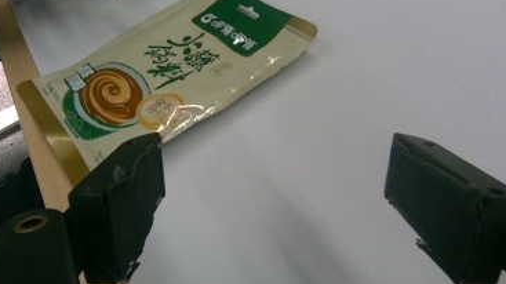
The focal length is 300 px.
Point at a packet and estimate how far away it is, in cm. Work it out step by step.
Location: (181, 65)
Endpoints: (47, 138), (278, 10)
Span in pixels = √((278 - 47)² + (138 - 10)²) = 264 px
True span ≈ 18.2 cm
Depth = focal length · true span / span in pixels = 300 · 18.2 / 264 = 20.7 cm
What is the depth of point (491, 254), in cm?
6.4
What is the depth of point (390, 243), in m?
0.148
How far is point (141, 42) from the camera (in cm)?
23.0
